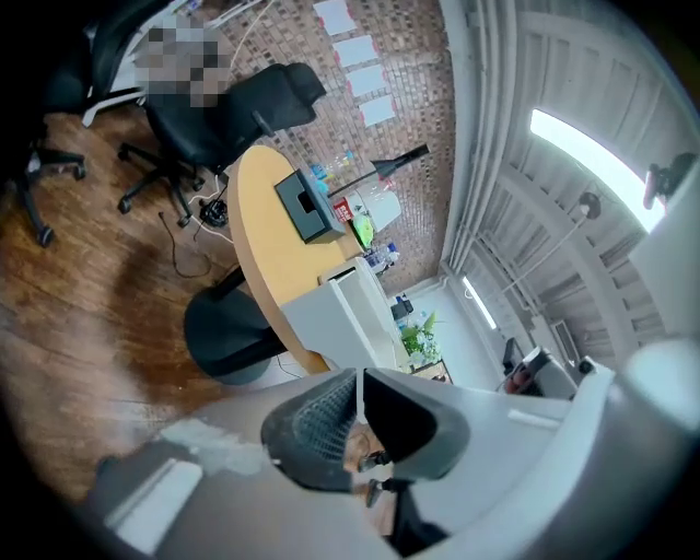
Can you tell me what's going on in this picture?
A wide-angle view, tilted on its side, shows a gripper in an office-like room with a rounded wooden table, black rolling chairs, a wooden floor and a brick-patterned wall.
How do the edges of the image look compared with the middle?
Dark and curved, like a fisheye lens
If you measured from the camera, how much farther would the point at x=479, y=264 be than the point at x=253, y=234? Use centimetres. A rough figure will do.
225cm
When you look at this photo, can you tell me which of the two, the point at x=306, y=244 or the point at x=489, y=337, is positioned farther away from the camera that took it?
The point at x=489, y=337
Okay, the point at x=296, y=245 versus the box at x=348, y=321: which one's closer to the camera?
The box at x=348, y=321
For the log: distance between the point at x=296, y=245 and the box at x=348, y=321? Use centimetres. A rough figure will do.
20cm
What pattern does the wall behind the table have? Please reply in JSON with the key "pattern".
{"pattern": "brick"}
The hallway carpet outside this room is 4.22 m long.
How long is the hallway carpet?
The hallway carpet is 4.22 m long.
